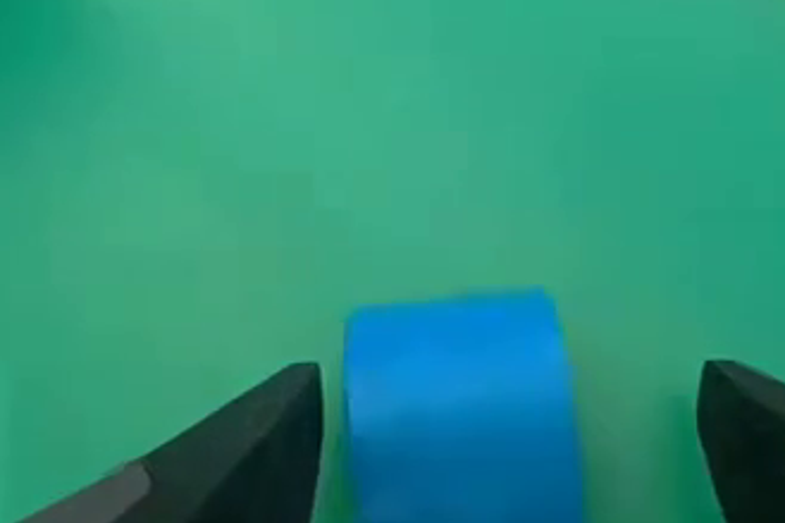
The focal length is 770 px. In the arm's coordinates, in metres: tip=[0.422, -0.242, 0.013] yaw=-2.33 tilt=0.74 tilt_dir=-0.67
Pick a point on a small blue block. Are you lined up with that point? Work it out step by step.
Small blue block: pixel (461, 421)
Going straight down, the gripper lands at: (506, 387)
Gap right in the picture ≈ -0.007 m
Gap up in the picture ≈ -0.006 m
Picture right, in the arm's axes = (cos(yaw), sin(yaw)) = (cos(-2.33), sin(-2.33)) = (-0.688, -0.725)
Picture up, in the arm's axes = (-sin(yaw), cos(yaw)) = (0.725, -0.688)
Move = gap right · picture right + gap up · picture up = -0.007 · (-0.688, -0.725) + (-0.006) · (0.725, -0.688) = (0.000, 0.009) m
Target = tip + move = (0.422, -0.242) + (0.000, 0.009) = (0.422, -0.233) m
Distance to move = √(0.000² + 0.009²) = 0.009 m
Lined up (within 0.02 m)? 0.009 < 0.02, so yes
